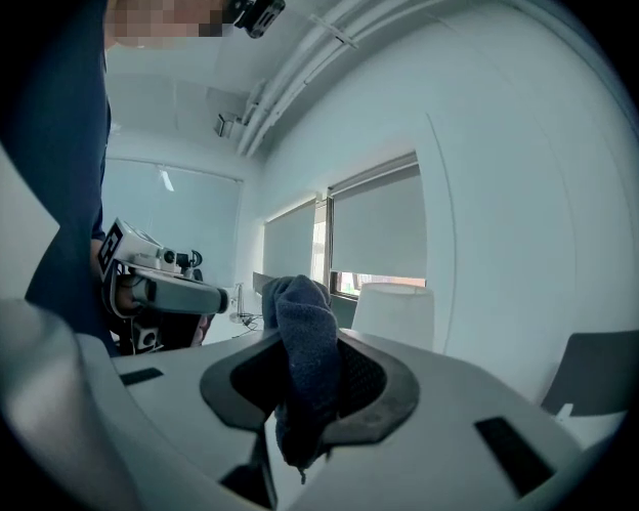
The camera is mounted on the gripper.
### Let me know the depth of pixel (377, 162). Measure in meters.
0.840 meters.

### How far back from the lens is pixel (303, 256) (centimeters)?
140.4 centimeters.

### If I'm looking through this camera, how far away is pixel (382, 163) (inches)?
32.9 inches.

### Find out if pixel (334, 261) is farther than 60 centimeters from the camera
Yep.

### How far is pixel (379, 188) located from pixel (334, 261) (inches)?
24.1 inches.

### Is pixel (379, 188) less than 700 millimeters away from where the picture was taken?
Nope.

